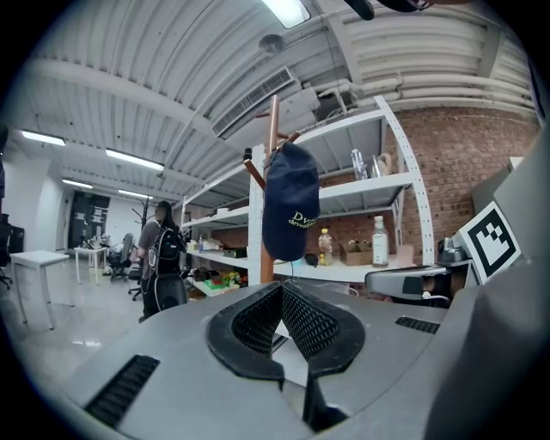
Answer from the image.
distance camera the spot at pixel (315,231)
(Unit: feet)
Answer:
Estimated at 4.4 feet.
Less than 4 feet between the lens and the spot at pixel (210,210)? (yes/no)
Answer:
No
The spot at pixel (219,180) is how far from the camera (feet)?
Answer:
Roughly 4.5 feet from the viewpoint.
